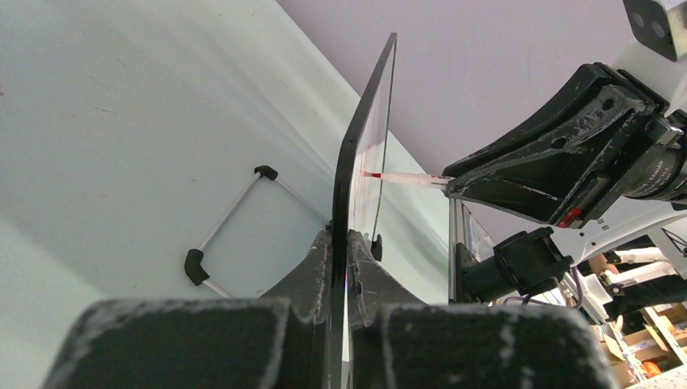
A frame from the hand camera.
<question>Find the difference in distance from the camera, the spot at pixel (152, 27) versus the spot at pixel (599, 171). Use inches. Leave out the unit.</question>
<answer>6.0</answer>
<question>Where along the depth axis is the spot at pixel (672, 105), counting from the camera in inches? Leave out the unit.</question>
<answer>7.9</answer>
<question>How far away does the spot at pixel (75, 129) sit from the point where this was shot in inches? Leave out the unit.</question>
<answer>9.6</answer>
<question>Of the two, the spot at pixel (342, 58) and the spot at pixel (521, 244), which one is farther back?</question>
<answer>spot at pixel (342, 58)</answer>
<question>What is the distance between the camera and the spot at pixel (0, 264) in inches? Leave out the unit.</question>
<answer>6.9</answer>
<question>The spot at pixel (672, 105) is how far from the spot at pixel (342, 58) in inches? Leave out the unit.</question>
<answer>25.0</answer>
